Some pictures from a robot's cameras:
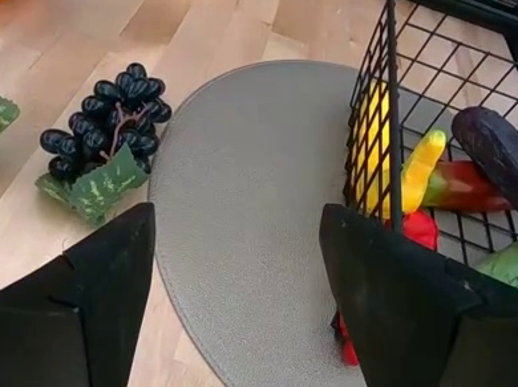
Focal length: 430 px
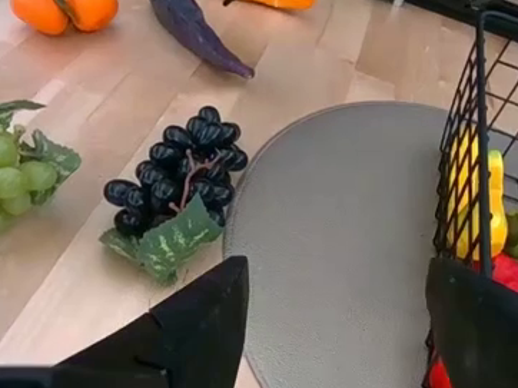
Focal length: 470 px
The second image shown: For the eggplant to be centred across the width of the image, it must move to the right.
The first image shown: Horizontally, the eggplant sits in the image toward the right.
